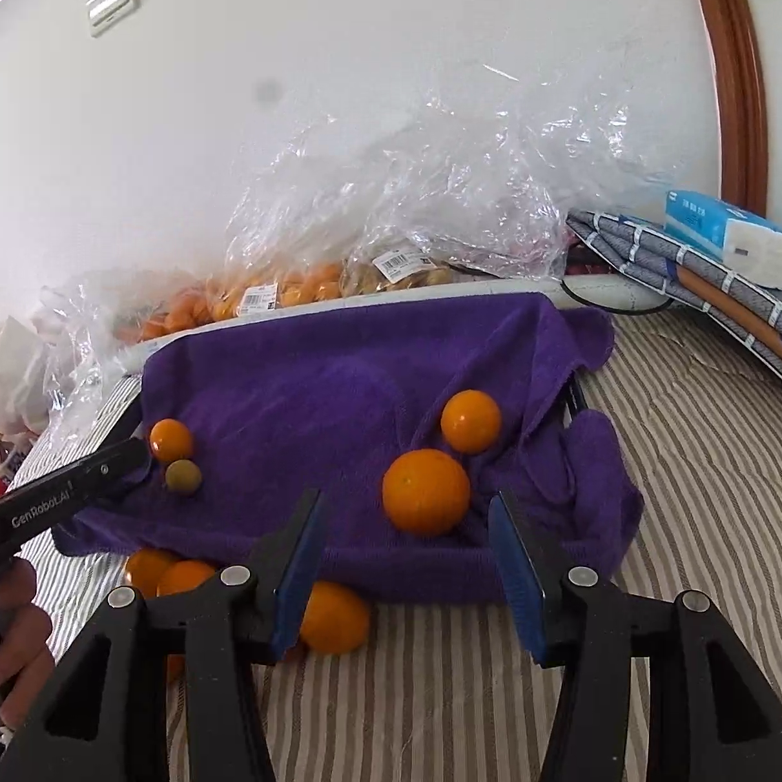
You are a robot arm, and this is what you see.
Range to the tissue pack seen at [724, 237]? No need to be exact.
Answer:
24 cm
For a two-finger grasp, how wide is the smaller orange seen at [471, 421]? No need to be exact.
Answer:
3 cm
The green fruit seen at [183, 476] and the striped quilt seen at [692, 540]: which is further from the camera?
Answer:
the green fruit
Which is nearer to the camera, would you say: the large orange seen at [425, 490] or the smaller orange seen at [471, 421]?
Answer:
the large orange
